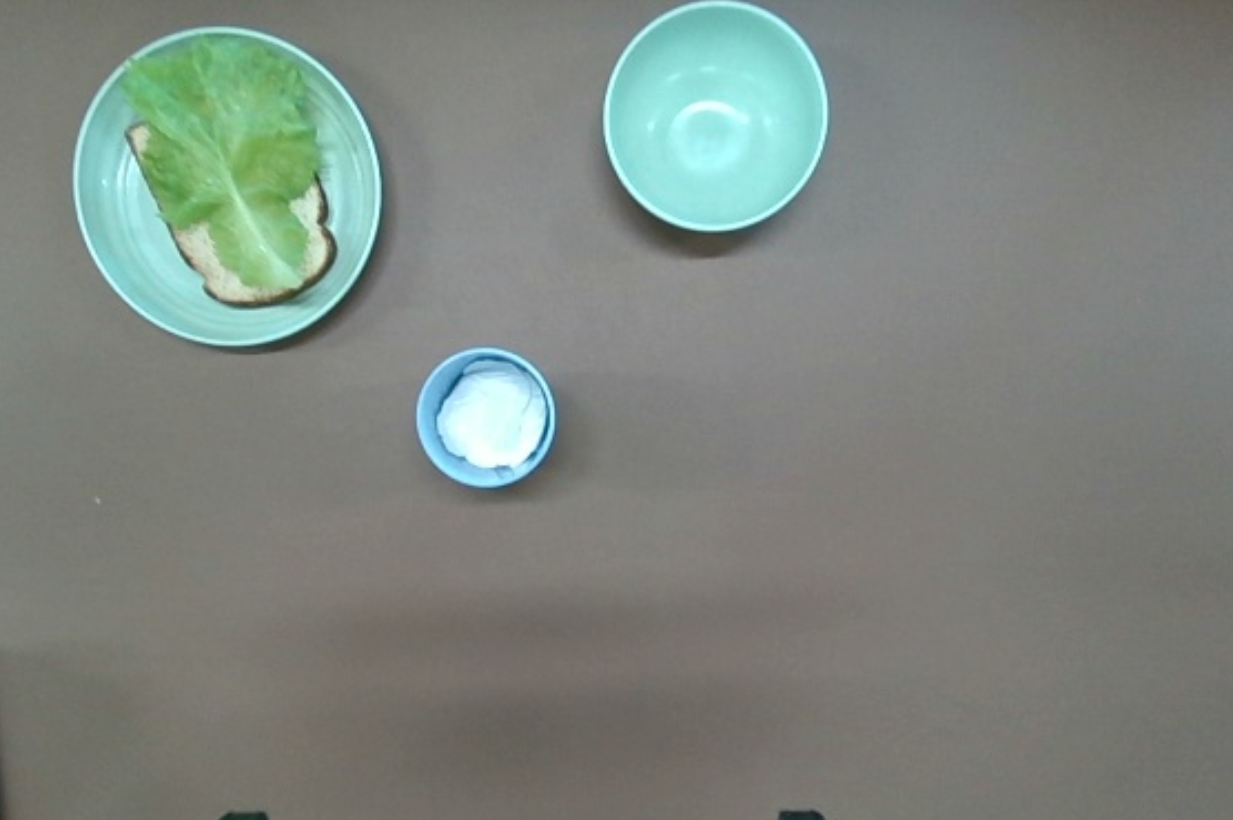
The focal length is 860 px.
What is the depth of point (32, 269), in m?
0.584
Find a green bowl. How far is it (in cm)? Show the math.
Location: (715, 103)
Opposite edges: (604, 116), (828, 116)
Apparent span = 828 - 604 = 224 px
Actual span ~ 13.6 cm
Depth = focal length * actual span / apparent span = 860 * 13.6 / 224 = 52.2 cm
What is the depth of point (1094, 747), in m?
0.613
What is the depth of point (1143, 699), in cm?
60.8
